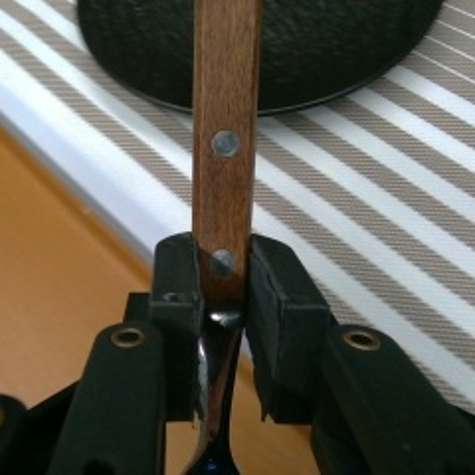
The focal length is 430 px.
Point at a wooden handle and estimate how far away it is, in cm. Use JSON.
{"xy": [222, 226], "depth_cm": 8.6}
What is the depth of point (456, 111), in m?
0.219
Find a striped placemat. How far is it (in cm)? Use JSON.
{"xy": [426, 179], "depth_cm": 20.8}
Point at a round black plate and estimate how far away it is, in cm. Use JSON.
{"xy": [337, 42], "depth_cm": 23.1}
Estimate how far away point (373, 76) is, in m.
0.207
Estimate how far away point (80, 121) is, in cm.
25.3
